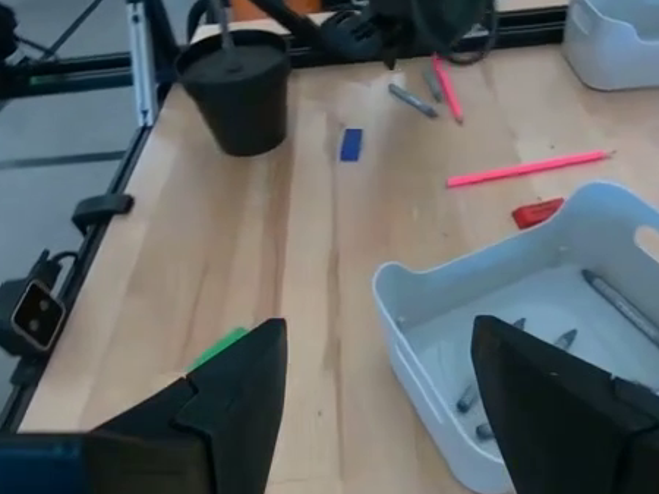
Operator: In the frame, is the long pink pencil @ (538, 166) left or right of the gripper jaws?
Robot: Right
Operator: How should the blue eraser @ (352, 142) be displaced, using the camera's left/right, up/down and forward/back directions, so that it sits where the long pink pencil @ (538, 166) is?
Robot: Right by 18.1cm / down by 3.6cm / back by 5.8cm
